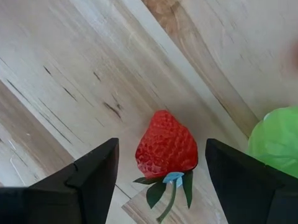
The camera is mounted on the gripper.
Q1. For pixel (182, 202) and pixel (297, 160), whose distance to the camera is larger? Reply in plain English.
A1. Of the pair pixel (182, 202) and pixel (297, 160), the one farther out is pixel (182, 202).

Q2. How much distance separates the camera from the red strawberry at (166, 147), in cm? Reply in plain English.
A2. Seen from the camera, the red strawberry at (166, 147) lies at a depth of 9.4 centimetres.

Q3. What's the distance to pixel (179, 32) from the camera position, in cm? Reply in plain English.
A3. Pixel (179, 32) has a depth from the camera of 11.2 centimetres.

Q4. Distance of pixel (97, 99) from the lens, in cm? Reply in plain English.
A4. The estimated depth of pixel (97, 99) from the camera is 11.5 centimetres.

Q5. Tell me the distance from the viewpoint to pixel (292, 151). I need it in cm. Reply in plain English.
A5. The camera sees pixel (292, 151) at a depth of 8.9 centimetres.

